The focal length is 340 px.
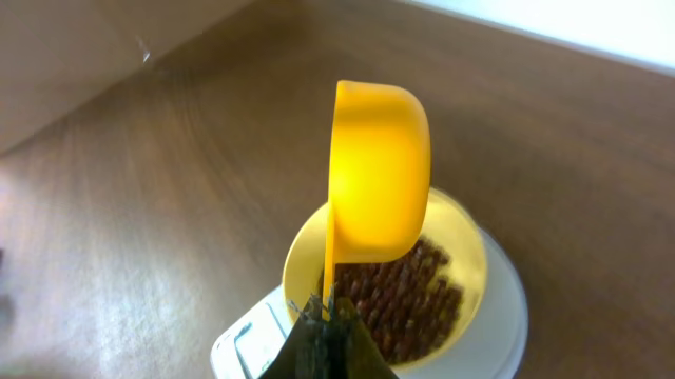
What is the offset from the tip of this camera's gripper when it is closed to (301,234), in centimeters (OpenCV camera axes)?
(-2.2, -0.4, 13.7)

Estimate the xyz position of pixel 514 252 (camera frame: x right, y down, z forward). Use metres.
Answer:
(0.139, 0.049, 0.263)

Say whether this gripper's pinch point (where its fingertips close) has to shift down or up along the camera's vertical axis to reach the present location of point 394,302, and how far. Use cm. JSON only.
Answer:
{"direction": "down", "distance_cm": 3.8}

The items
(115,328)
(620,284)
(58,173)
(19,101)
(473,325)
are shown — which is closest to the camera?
(473,325)

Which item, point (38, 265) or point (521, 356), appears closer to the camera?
point (521, 356)

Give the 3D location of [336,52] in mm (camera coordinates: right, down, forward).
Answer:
(4, -218, 545)

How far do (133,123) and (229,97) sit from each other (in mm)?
203

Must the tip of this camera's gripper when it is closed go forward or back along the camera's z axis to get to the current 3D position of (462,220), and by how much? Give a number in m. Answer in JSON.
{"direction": "forward", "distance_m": 0.105}

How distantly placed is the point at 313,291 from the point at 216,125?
37.4 cm

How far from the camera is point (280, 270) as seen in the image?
32.1 cm

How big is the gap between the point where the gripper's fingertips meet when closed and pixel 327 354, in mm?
22

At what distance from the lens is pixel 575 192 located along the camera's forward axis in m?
0.278

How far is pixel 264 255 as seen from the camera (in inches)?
13.29

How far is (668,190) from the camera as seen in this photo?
0.256 m

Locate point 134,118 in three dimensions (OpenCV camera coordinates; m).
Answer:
(-0.370, -0.131, 0.629)

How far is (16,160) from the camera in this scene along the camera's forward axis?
26.99 inches

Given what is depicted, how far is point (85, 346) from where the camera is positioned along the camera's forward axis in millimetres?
337

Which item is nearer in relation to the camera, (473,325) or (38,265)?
(473,325)

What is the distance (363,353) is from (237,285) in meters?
0.286

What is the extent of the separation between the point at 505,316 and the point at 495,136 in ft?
0.645

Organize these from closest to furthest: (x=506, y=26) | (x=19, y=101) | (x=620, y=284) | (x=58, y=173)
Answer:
(x=620, y=284), (x=506, y=26), (x=58, y=173), (x=19, y=101)

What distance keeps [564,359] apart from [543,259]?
6.9 centimetres

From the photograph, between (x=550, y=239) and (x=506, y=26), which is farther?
(x=506, y=26)

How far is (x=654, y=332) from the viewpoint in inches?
8.18

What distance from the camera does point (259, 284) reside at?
1.042 feet

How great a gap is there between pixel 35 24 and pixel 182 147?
0.450 m

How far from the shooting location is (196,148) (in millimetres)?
496
